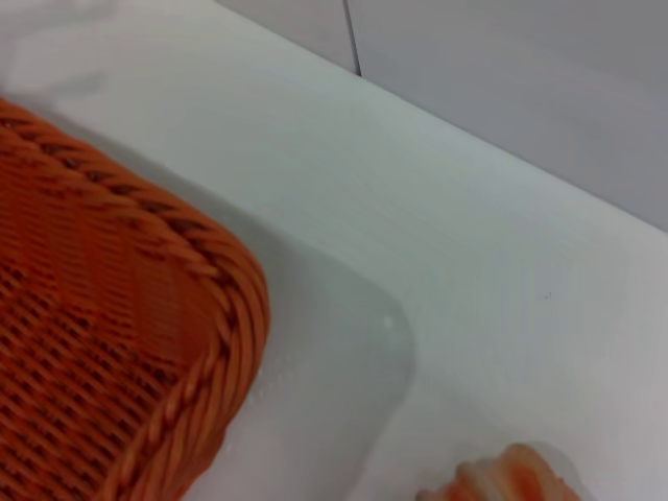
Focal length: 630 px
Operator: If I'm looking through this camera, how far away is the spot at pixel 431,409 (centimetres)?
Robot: 23.1 cm
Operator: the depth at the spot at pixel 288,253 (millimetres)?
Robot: 273 mm
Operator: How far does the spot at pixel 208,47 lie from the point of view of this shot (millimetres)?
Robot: 341 mm
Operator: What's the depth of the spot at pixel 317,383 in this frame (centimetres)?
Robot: 24.3 cm
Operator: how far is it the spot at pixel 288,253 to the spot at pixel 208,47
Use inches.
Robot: 5.4 in
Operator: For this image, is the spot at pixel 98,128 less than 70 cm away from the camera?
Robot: yes
